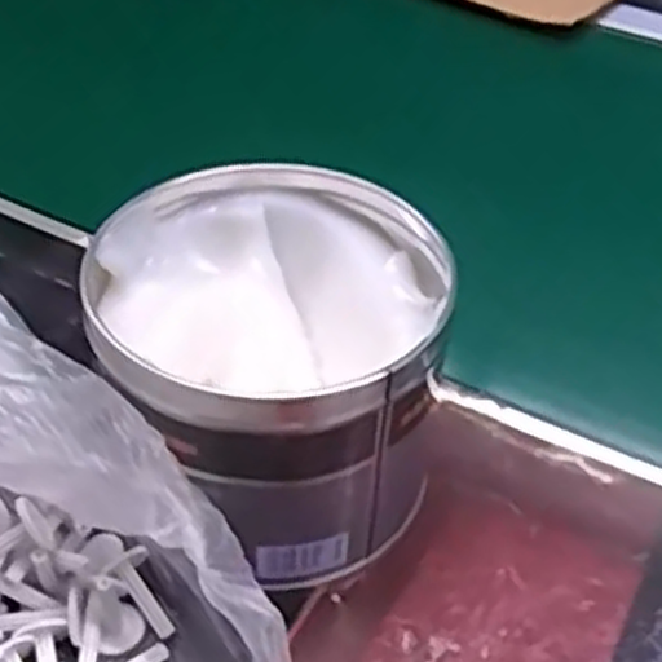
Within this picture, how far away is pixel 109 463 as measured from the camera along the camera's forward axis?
30.5 centimetres

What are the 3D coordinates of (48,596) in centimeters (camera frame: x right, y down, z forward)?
(-10.0, 9.4, 35.8)

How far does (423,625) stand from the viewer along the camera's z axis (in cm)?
36.8

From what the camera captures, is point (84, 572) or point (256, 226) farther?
point (256, 226)

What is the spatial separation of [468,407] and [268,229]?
0.403 ft

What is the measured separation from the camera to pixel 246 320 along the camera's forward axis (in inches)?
15.77

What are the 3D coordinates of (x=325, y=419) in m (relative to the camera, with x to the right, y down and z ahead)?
(-0.002, 0.028, 0.327)

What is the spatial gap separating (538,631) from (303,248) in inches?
6.64

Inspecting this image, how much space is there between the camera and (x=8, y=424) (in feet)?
0.984

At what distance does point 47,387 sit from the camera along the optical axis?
31.9 cm

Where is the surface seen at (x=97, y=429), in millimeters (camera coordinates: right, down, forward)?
(-71, 30, 308)

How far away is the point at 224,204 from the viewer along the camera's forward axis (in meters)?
0.403

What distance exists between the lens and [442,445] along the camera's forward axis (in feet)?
1.416

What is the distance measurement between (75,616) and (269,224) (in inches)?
6.48

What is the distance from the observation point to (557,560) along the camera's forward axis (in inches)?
15.51

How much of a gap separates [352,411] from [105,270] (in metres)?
0.114

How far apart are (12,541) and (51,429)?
7.2 cm

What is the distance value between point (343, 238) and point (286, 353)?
5.0cm

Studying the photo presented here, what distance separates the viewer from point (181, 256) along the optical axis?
402 mm
